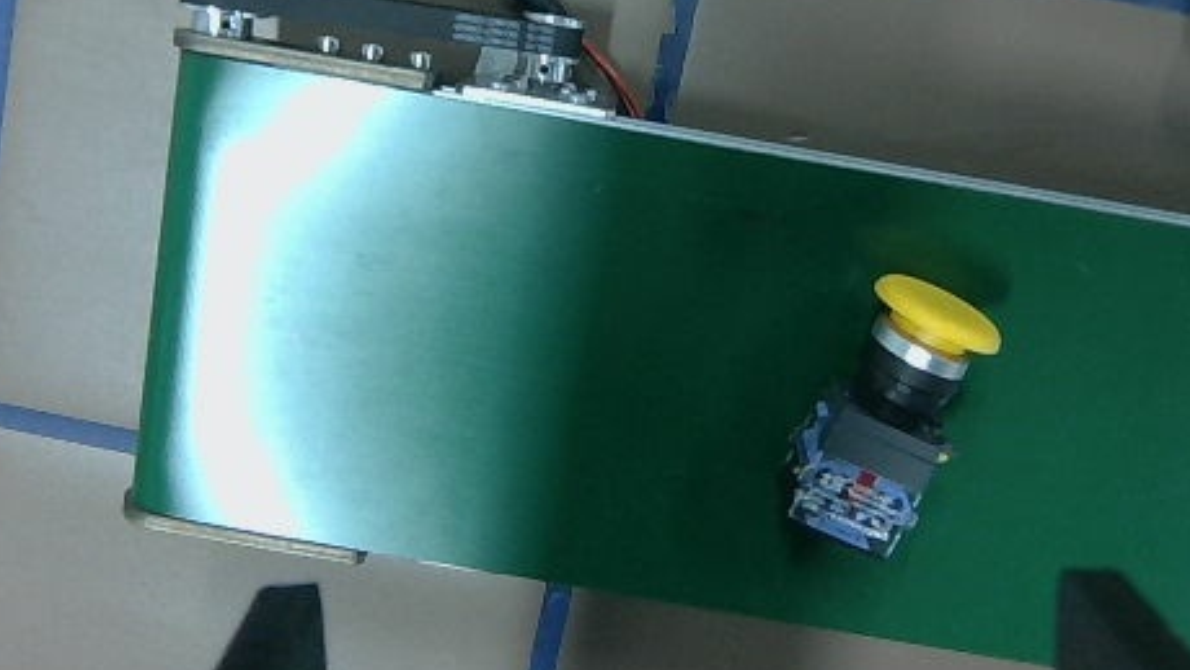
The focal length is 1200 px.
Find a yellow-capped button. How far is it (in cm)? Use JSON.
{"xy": [927, 311], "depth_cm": 35.2}
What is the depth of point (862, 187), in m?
0.36
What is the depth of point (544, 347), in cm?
37.2
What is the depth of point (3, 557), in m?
0.47
